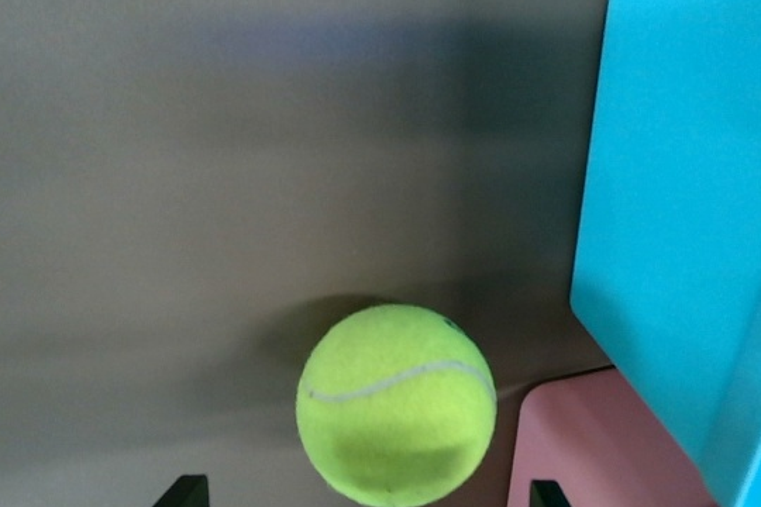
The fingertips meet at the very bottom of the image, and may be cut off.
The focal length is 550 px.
- Calculate the tool-frame translation, excluding approach, that aligns the gripper with the tennis ball.
A: right: 1 centimeter and down: 3 centimeters
B: right: 1 centimeter and up: 3 centimeters
- B
- What's the camera's distance to the tennis ball?
A: 3 centimeters
B: 10 centimeters
C: 6 centimeters
D: 16 centimeters
- D
